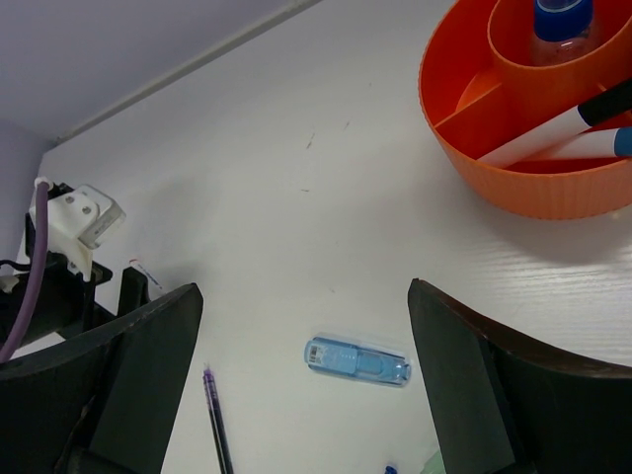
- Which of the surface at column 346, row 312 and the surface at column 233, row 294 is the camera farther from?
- The surface at column 233, row 294
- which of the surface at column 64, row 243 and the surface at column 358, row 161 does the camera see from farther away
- The surface at column 358, row 161
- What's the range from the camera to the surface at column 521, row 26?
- 19.7 cm
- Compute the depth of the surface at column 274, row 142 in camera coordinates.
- 43.0 cm
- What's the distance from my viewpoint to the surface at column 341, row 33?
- 42.4 cm
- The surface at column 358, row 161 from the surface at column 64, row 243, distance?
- 25.8 cm
